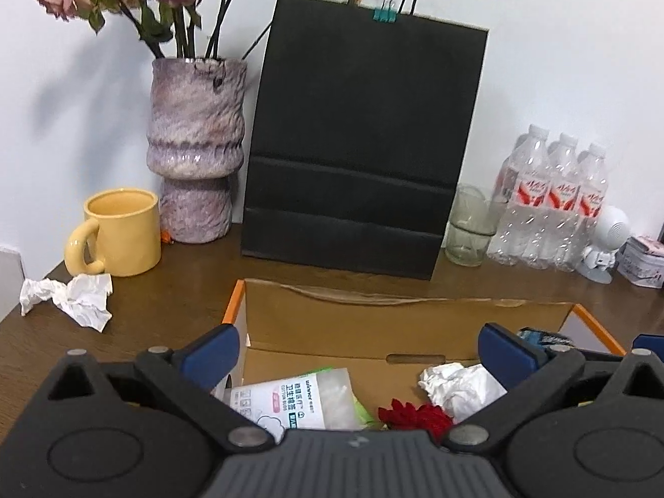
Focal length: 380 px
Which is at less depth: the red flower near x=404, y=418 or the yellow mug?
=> red flower
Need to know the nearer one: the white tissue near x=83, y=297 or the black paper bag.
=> white tissue
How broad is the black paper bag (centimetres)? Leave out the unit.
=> 25.5
